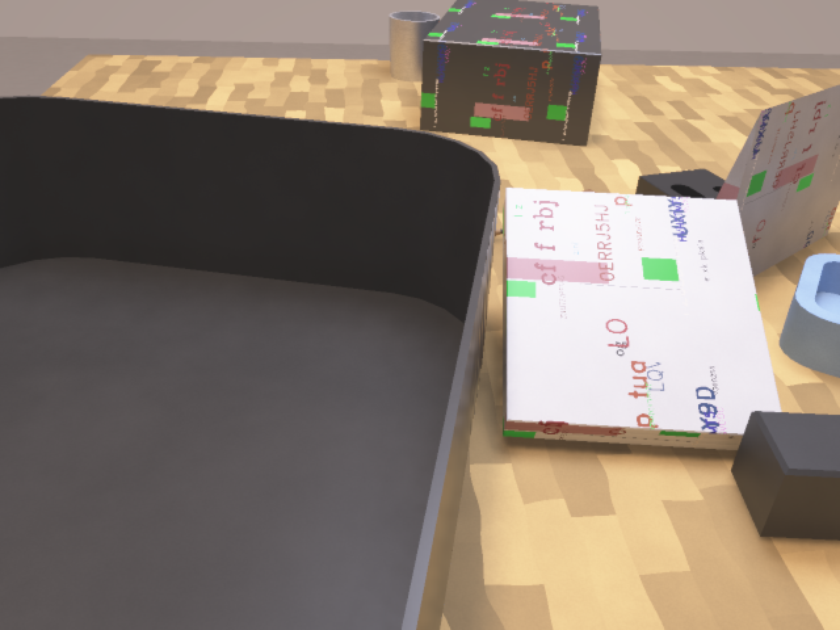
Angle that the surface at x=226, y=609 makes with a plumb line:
90°
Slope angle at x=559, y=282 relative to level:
25°
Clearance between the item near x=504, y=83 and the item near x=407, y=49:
0.012m
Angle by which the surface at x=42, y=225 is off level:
90°
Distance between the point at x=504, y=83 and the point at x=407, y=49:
0.165m
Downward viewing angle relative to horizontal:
32°
